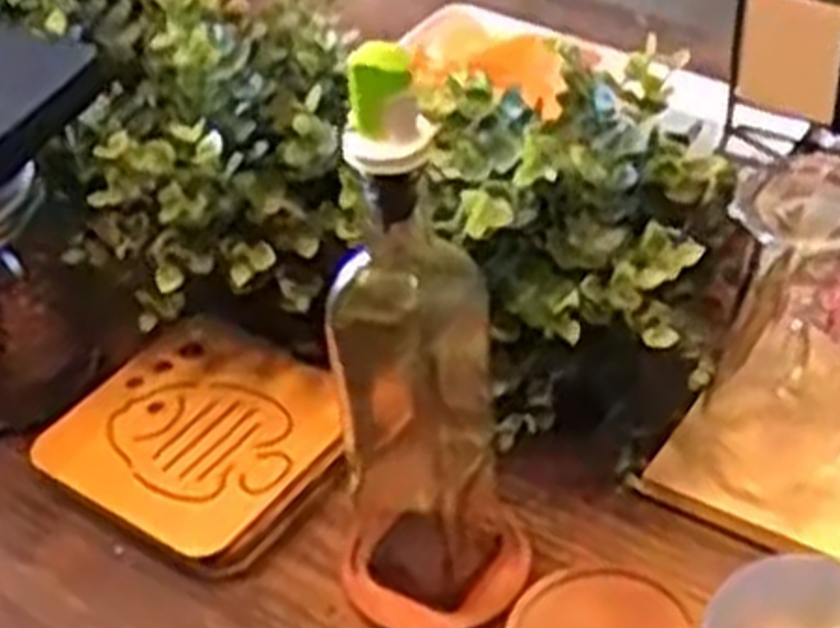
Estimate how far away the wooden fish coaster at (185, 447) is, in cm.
79.0
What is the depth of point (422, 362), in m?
0.611
